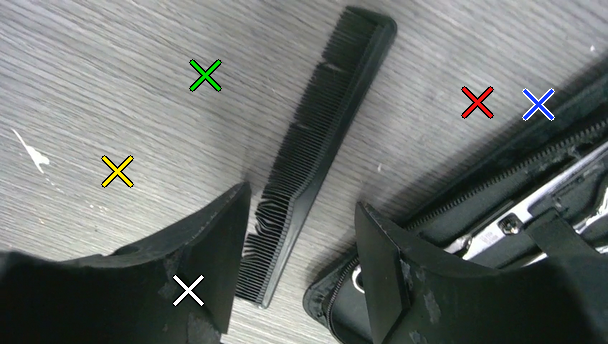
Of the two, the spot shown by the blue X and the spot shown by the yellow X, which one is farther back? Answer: the spot shown by the yellow X
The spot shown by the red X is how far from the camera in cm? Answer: 12.2cm
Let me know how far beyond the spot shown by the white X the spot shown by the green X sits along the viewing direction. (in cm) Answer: 5.1cm
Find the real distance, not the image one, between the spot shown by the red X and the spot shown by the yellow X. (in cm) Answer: 16.7cm
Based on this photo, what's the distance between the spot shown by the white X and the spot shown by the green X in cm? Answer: 8.6cm
